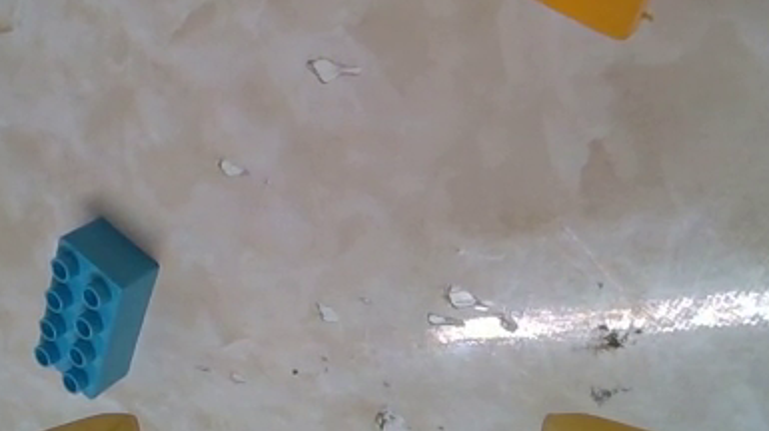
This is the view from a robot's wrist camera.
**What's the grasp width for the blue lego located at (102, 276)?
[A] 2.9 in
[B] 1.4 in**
[B]

